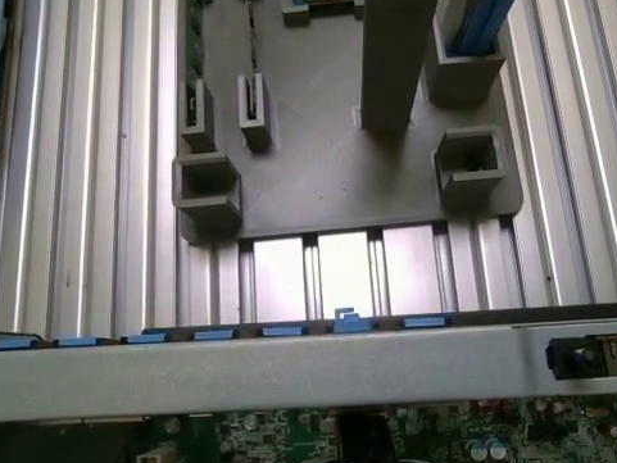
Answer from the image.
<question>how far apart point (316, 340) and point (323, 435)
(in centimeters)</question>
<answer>Approx. 15.8 centimeters</answer>
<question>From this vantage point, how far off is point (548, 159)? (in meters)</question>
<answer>Approx. 0.309 meters</answer>
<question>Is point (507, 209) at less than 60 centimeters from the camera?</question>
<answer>Yep</answer>
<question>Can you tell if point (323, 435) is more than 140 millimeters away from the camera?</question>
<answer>Yep</answer>
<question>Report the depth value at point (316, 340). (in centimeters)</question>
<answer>Approx. 12.1 centimeters</answer>
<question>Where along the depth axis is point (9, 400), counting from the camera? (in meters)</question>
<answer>Approx. 0.123 meters</answer>
